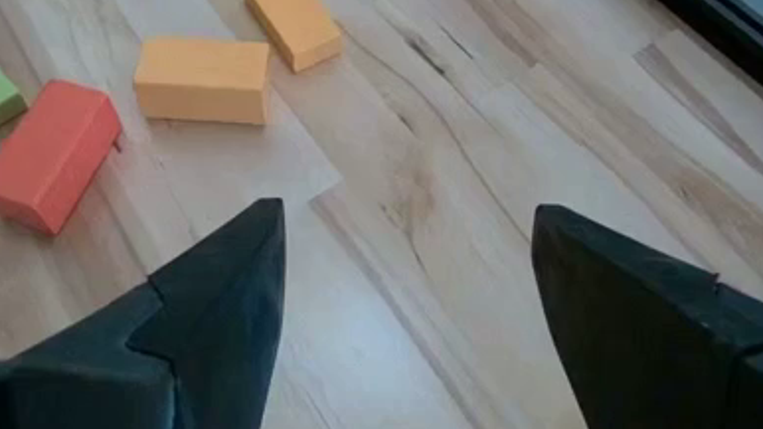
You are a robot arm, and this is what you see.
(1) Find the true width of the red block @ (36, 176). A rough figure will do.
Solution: It's about 4 centimeters across.
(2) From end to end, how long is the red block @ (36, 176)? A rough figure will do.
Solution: I'd say 6 centimeters.
